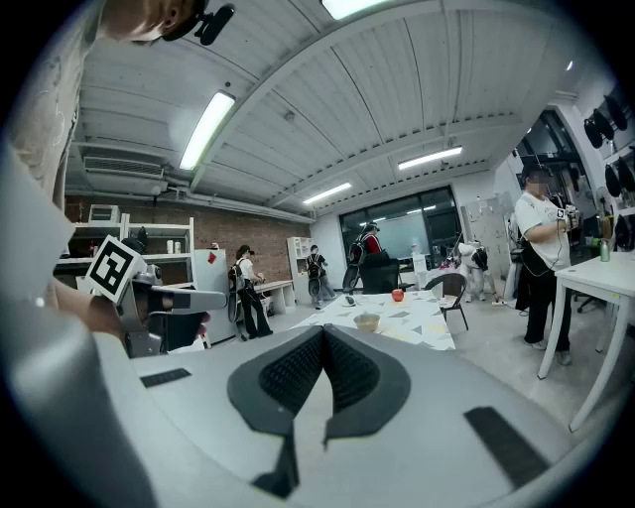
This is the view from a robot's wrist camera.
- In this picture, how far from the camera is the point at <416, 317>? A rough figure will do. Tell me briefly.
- It's about 61 cm away.
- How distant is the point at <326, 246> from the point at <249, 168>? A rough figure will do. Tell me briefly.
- Looks like 328 cm.
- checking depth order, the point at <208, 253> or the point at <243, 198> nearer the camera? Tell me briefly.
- It's the point at <208, 253>.
